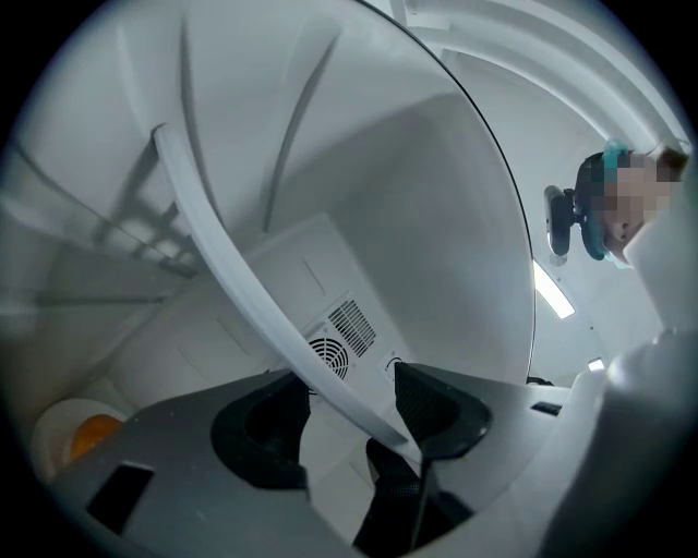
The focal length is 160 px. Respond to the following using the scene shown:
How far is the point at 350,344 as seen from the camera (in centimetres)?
23.6

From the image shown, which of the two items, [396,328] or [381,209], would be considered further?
[396,328]

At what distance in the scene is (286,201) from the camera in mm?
122

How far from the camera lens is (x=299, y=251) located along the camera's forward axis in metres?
0.205

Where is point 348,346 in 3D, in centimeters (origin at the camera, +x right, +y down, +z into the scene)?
(-0.2, 9.7, 23.3)

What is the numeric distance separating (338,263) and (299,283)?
64 mm

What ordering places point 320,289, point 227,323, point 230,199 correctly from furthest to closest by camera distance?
point 320,289, point 227,323, point 230,199

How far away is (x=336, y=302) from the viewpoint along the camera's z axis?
229mm

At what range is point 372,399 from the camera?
0.821 ft

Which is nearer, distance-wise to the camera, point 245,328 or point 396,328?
point 245,328

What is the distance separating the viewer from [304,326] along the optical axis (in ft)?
0.661

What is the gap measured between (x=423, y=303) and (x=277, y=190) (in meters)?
0.219

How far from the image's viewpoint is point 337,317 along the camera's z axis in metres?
0.229

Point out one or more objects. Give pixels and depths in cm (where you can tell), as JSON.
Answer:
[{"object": "pale round holder", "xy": [92, 437]}, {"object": "round fan grille", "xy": [326, 354], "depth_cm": 20.7}]

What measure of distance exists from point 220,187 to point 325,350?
20.3 cm

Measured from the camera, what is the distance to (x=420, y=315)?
9.29 inches

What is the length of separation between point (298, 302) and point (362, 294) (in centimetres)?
9.9

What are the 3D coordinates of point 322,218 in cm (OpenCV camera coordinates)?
(-3.8, -8.6, 22.0)
